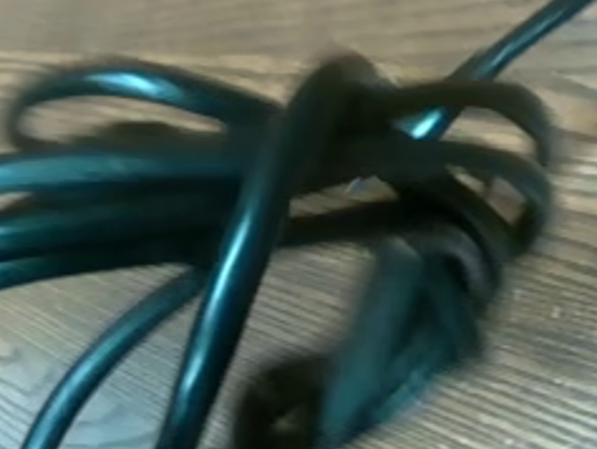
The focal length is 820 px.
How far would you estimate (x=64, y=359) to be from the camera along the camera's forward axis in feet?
1.372

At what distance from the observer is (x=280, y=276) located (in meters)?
0.311

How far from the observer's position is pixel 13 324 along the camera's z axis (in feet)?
1.489

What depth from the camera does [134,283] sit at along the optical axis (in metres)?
0.375

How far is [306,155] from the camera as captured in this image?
0.302 ft

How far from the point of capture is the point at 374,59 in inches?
11.02

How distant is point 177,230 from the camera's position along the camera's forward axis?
95mm

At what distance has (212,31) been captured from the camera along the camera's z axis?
33.7 cm

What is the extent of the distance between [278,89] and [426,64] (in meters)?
0.068

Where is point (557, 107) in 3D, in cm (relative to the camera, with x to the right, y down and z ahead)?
(7.4, -3.4, 23.5)

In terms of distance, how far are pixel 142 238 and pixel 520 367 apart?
6.95 inches

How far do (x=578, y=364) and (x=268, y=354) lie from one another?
0.408ft

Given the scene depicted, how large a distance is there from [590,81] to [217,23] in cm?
16.2

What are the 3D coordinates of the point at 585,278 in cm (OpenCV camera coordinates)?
(8.1, 1.5, 23.0)

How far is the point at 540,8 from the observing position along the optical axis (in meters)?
0.238

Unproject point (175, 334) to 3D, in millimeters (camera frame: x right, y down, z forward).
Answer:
(-54, 48, 355)
